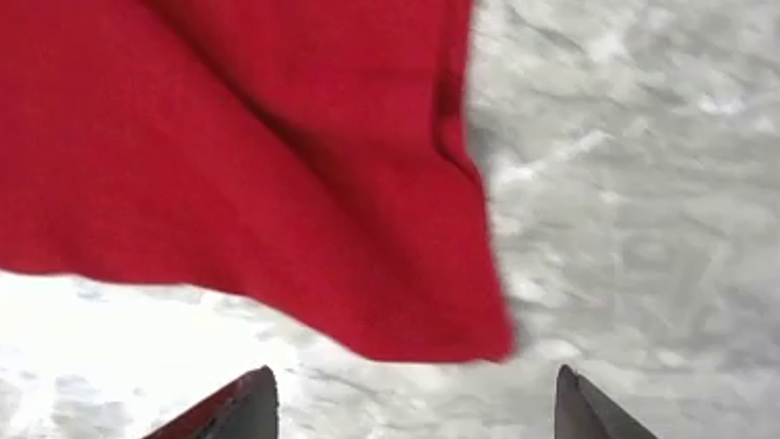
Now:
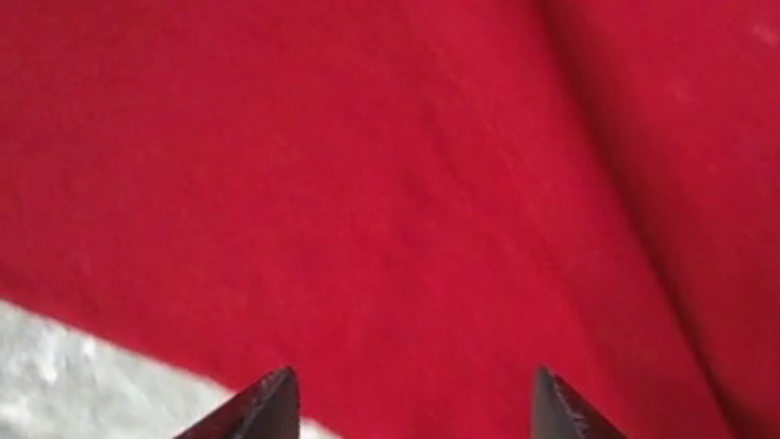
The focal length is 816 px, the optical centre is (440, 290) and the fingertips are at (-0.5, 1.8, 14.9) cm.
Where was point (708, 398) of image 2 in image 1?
[266, 131]
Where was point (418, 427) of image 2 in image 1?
[53, 234]
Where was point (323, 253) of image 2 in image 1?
out of view
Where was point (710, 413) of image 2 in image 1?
[274, 143]
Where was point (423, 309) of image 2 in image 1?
[25, 133]
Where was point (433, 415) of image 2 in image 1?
[62, 218]
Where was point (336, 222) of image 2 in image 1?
out of view
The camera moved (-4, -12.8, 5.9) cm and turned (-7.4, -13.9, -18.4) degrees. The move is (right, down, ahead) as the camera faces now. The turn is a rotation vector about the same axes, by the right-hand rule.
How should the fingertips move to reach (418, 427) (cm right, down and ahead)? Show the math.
Match in image 1: (53, 234)
Lens distortion: small
Corrected for the turn = (53, 234) rotated by (7.4, 13.9, 18.4) degrees = (316, 52)
Disparity in y = 52 − 427 = -375 px
Pixels from centre = 52 − 290 = -238 px
Depth = (focal length × move down − pixels from centre × move ahead) / disparity = (816 × (-12.8) − (-238) × 5.9) / (-375) = (-10444.8 − (-1404.2)) / (-375) = -9040.6 / (-375) = 24.1 cm
Right of the camera = (x − centre x) × depth / focal length = (418 − 440) × 24.1 / 816 = -0.6 cm
Down from the camera = (y − centre y) × depth / focal length = (427 − 290) × 24.1 / 816 = 4.0 cm
From the fingertips = (right, down, depth) − fingertips = (-0.6, 4.0, 24.1) − (-0.5, 1.8, 14.9) = (-0.1, 2.2, 9.2) cm
Between the fingers? no
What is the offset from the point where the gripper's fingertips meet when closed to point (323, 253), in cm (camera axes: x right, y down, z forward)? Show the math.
Match in image 1: out of view, so can't triangulate
Depth by eye ≈ 23.8 cm
Right of the camera = (x − centre x) × depth / focal length = (323 − 440) × 23.8 / 816 = -3.4 cm
Down from the camera = (y − centre y) × depth / focal length = (253 − 290) × 23.8 / 816 = -1.1 cm
From the fingertips = (right, down, depth) − fingertips = (-3.4, -1.1, 23.8) − (-0.5, 1.8, 14.9) = (-2.9, -2.9, 8.9) cm
Between the fingers? no
